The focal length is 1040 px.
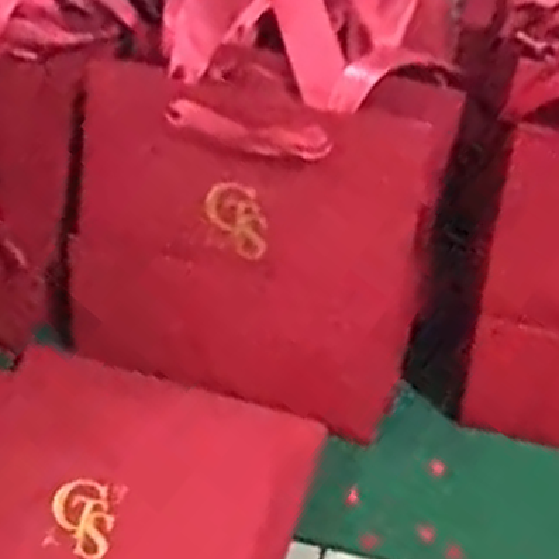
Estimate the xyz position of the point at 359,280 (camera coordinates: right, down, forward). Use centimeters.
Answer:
(3.3, 0.1, 42.9)

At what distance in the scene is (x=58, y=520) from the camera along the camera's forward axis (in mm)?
415

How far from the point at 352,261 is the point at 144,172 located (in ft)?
0.302

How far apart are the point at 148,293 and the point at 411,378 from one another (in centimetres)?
11.6

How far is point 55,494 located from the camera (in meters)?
0.420

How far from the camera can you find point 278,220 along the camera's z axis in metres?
0.422

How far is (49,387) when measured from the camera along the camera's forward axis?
0.435 meters

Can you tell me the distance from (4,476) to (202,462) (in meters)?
0.082

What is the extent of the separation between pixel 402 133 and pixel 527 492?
0.510ft

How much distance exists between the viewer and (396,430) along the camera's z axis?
43.9cm

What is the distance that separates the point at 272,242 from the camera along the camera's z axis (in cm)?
42.5

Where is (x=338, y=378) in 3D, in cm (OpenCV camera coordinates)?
(2.5, 4.1, 43.7)

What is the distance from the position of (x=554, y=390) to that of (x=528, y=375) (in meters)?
0.013

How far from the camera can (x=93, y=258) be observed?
1.416 feet

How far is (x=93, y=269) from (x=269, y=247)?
7.4 centimetres

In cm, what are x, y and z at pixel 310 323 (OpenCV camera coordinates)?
(1.3, 1.8, 43.3)

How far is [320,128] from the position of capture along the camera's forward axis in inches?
15.89

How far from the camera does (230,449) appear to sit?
419 mm
